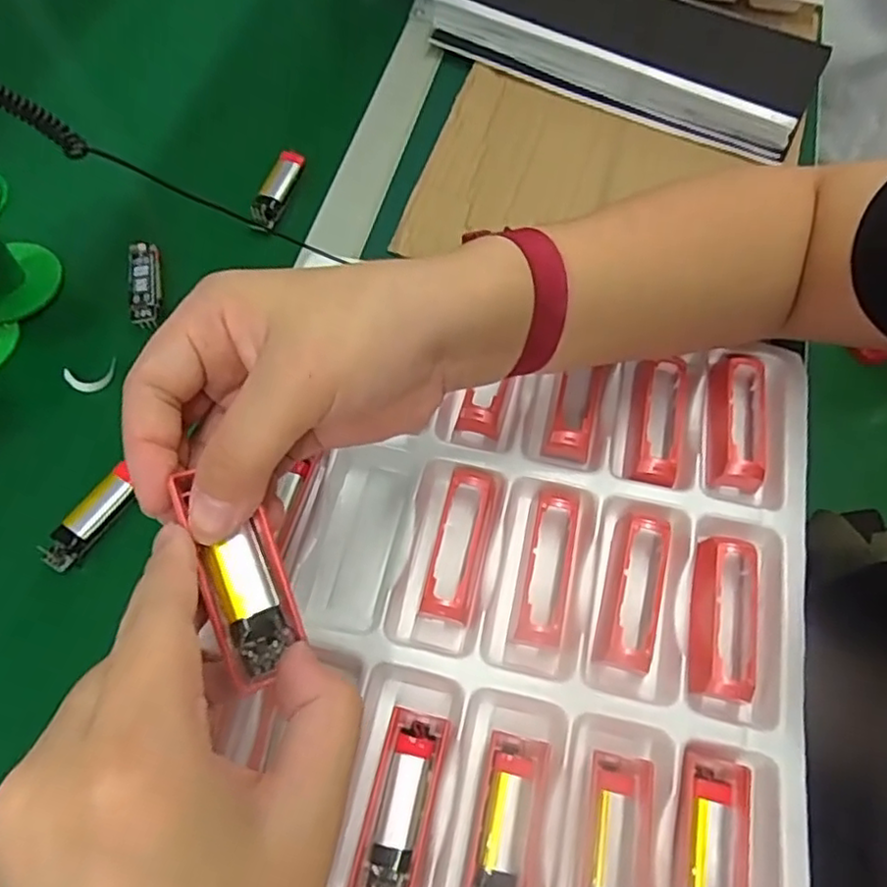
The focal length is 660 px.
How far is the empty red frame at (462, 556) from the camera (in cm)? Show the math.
Edges: (477, 469), (442, 620)
Real span ≈ 8.1 cm
Span in the image = √((477 - 442)² + (620 - 469)²) = 155 px
Distance from the camera = focal length · real span / span in the image = 660 · 8.1 / 155 = 34.5 cm
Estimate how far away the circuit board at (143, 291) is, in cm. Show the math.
Edges: (143, 241), (146, 329)
Real span ≈ 5.7 cm
Span in the image = √((146 - 143)² + (329 - 241)²) = 88 px
Distance from the camera = focal length · real span / span in the image = 660 · 5.7 / 88 = 42.8 cm
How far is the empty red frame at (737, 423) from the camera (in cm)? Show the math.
Edges: (736, 353), (736, 489)
Real span ≈ 7.8 cm
Span in the image = 489 - 353 = 136 px
Distance from the camera = focal length · real span / span in the image = 660 · 7.8 / 136 = 37.9 cm
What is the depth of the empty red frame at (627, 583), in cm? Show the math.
Edges: (647, 513), (619, 669)
Real span ≈ 8.1 cm
Span in the image = √((647 - 619)² + (669 - 513)²) = 158 px
Distance from the camera = focal length · real span / span in the image = 660 · 8.1 / 158 = 33.8 cm
